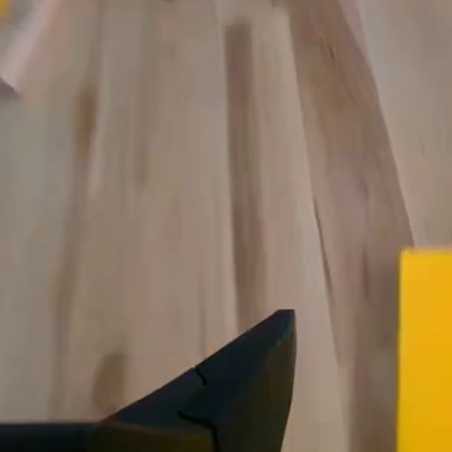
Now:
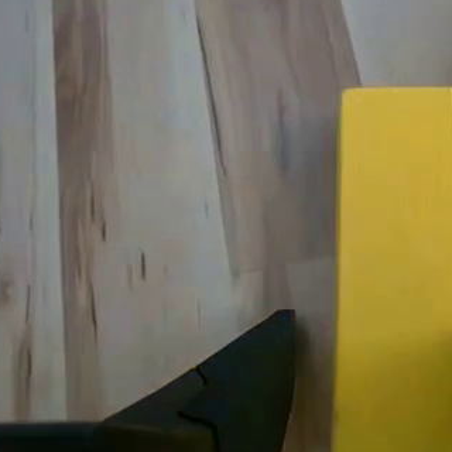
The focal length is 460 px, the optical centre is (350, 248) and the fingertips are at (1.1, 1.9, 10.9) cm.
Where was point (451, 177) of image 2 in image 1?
out of view
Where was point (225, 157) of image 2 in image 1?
[333, 291]
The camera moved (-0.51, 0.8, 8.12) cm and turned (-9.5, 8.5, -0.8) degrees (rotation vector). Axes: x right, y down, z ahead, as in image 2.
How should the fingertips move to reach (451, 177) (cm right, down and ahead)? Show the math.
Match in image 1: out of view, so can't triangulate
Depth ~ 10.6 cm
Right of the camera = (x - centre x) * depth / focal length = (451 - 350) * 10.6 / 460 = 2.3 cm
Down from the camera = (y - centre y) * depth / focal length = (177 - 248) * 10.6 / 460 = -1.6 cm
Offset = (right, down, depth) - fingertips = (2.3, -1.6, 10.6) - (1.1, 1.9, 10.9) = (1.2, -3.5, -0.3) cm
Would closing now pinch that exact spot? no
